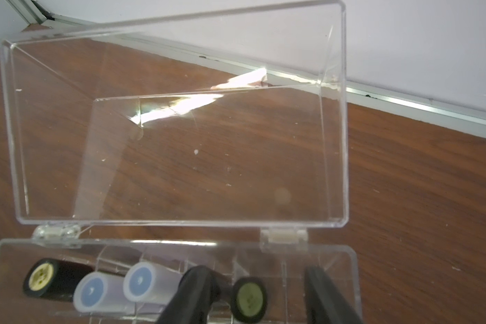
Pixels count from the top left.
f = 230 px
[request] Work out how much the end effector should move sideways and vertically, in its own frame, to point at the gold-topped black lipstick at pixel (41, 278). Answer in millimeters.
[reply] 115 to the left, then 31 down
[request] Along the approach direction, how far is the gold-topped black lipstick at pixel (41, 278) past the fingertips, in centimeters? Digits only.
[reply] 2.1
